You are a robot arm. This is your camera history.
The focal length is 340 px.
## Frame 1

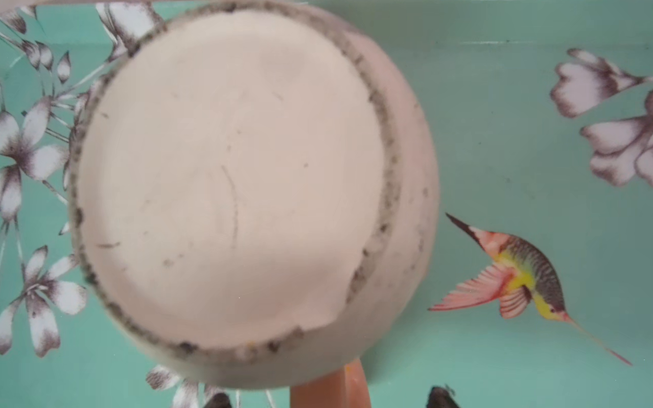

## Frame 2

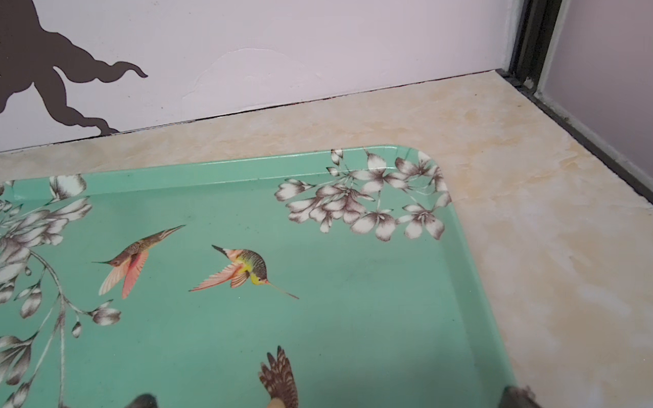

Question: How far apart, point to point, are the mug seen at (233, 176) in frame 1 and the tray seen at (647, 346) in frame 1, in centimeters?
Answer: Just about 16.7 centimetres.

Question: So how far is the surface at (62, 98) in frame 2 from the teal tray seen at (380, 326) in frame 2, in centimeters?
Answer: 49.2 centimetres or so.

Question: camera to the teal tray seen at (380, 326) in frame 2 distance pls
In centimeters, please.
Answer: Approximately 20.1 centimetres.

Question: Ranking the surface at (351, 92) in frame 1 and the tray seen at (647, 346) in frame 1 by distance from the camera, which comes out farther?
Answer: It's the tray seen at (647, 346) in frame 1.

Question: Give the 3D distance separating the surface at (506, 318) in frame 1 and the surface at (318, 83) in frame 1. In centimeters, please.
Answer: Approximately 12.4 centimetres.

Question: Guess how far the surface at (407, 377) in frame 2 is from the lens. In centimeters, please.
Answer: Roughly 17.8 centimetres from the viewpoint.

